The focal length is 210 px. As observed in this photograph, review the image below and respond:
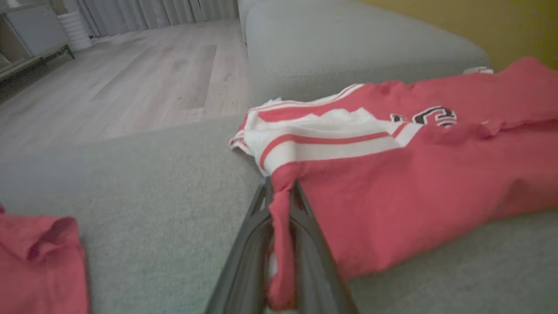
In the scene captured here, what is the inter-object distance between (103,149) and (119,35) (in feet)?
11.264

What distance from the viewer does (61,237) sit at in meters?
0.122

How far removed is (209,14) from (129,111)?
240.2cm

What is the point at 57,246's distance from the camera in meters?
0.115

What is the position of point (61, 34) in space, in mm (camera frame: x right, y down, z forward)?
(-1975, -1199, 1794)

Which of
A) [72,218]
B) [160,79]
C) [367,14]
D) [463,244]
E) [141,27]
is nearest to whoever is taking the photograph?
[463,244]

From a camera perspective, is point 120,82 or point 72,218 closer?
point 72,218

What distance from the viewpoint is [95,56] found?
6.430 ft

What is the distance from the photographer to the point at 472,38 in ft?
1.787

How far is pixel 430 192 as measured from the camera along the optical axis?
0.409ft

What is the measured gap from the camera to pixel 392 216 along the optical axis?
0.118m

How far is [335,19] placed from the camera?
0.614m

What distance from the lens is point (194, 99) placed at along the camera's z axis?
1112 mm

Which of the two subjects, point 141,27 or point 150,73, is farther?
point 141,27

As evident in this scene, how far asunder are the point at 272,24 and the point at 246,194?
0.725 meters

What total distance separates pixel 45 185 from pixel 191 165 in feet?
0.466

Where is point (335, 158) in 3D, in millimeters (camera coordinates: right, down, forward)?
(36, -5, 137)

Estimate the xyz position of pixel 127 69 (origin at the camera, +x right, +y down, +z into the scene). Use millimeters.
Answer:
(-1143, -726, 1560)

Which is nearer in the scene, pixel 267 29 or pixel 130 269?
pixel 130 269

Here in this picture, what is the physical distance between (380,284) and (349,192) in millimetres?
50

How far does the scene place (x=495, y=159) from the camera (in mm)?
144

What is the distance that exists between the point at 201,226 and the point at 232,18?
3379 mm

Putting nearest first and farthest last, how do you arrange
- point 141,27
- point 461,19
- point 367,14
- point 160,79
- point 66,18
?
point 461,19 < point 367,14 < point 160,79 < point 66,18 < point 141,27
